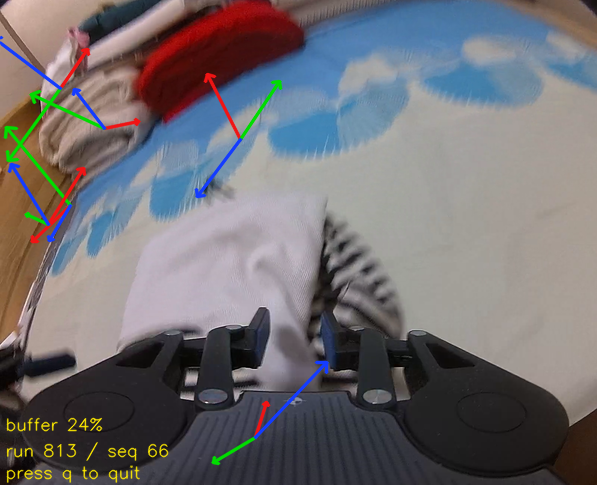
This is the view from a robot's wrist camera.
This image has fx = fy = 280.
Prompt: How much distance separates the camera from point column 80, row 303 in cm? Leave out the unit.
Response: 47.1

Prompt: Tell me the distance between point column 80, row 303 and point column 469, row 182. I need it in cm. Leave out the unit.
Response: 72.3

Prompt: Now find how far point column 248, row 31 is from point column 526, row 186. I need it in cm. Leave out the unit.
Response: 78.7

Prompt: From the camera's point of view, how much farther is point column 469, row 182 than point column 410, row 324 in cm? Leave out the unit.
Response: 4.1

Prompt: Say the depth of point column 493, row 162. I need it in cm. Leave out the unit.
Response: 25.1

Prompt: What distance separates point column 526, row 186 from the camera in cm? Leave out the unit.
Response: 21.8

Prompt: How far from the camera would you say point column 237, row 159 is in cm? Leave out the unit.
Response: 46.9

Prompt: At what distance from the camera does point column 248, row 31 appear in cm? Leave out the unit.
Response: 61.5

